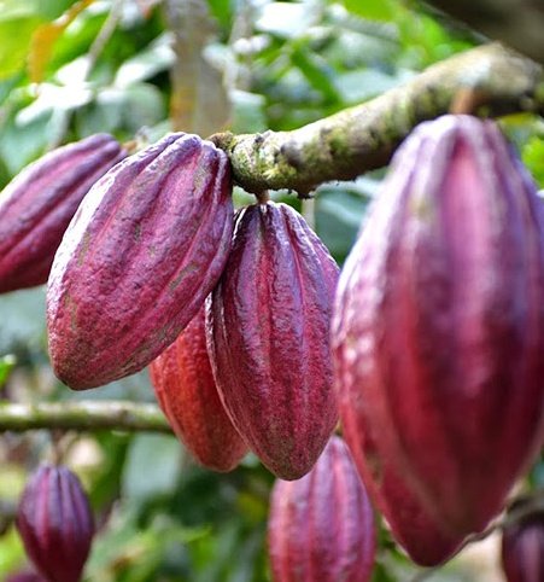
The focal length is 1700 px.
Prompt: Can I get the width of the ripe cacao pod located at (x=276, y=337)?
Response: 8 centimetres

Prompt: What is the length of the ripe cacao pod located at (x=276, y=337) at its widest or tallest, whichever is longer?
Response: 18 centimetres

Prompt: From where this photo was taken, how far away is the ripe cacao pod located at (x=276, y=337)?
Response: 107 centimetres

